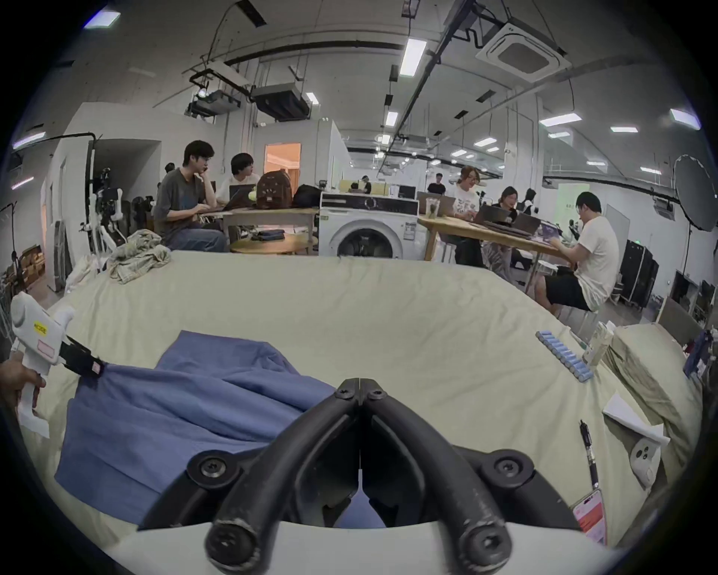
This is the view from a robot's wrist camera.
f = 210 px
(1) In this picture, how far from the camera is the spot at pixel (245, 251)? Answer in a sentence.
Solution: The distance from the camera to the spot at pixel (245, 251) is 141.6 cm.
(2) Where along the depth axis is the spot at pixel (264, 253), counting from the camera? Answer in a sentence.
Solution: From the viewpoint of this photo, the spot at pixel (264, 253) is 141.0 cm away.
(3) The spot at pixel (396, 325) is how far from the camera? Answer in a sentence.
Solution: The depth of the spot at pixel (396, 325) is 44.3 cm.
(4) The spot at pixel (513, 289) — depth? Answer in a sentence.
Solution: The estimated depth of the spot at pixel (513, 289) from the camera is 72.3 cm.
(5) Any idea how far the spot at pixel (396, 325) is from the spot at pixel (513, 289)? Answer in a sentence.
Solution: The spot at pixel (396, 325) and the spot at pixel (513, 289) are 62.3 cm apart.
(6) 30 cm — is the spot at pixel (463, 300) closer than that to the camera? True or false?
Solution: false
